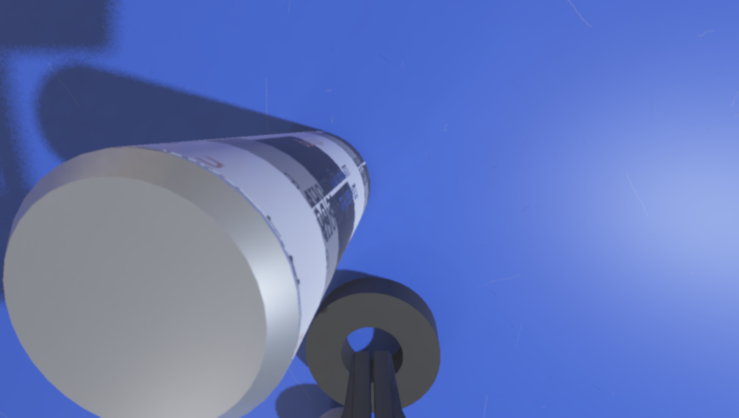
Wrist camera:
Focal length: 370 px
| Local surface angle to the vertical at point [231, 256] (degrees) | 90 |
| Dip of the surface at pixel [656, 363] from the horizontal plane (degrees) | 0 |
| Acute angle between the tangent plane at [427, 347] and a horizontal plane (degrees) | 0 |
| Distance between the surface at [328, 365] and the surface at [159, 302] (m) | 0.149 |
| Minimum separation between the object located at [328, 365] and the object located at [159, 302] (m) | 0.029 |
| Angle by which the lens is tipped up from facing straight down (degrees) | 14 |
